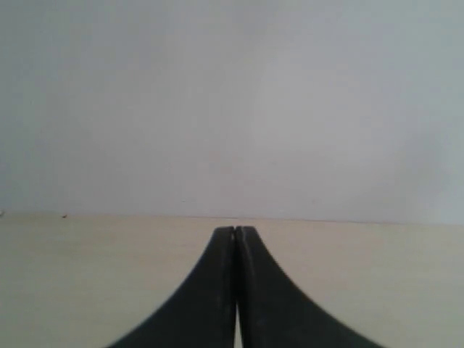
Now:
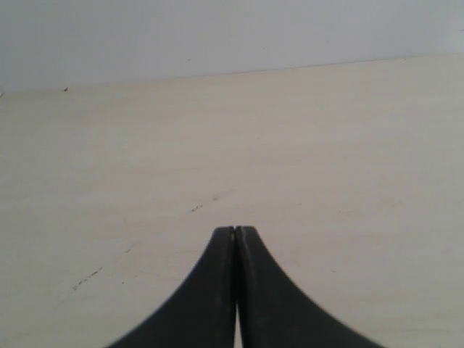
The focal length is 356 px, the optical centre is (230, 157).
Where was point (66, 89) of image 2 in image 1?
[65, 216]
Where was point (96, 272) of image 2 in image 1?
out of view
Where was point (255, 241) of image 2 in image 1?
on the gripper
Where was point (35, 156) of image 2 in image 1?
[21, 295]
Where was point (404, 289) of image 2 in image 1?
out of view
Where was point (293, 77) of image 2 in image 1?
[280, 232]
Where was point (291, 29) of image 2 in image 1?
[281, 188]
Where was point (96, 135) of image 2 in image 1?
[85, 276]
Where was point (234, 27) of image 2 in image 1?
[231, 182]
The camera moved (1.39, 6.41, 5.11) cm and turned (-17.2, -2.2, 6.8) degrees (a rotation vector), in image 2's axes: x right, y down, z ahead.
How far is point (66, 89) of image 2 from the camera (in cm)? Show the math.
Match in image 1: (65, 216)
Lens distortion: small
With the camera's turn undone = (65, 216) rotated by (17.2, 2.2, -6.8) degrees = (85, 126)
Parallax in y = 126 - 89 = 37 px
Pixels from centre = 126 - 157 = -31 px
Depth = (focal length * move down - pixels from centre * move ahead) / parallax = (356 * 6.41 - (-31) * 5.11) / 37 = (2281.96 - (-158.41)) / 37 = 2440.37 / 37 = 66.0 cm
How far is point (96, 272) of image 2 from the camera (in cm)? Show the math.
Match in image 1: out of view, so can't triangulate
Depth by eye ≈ 32.1 cm
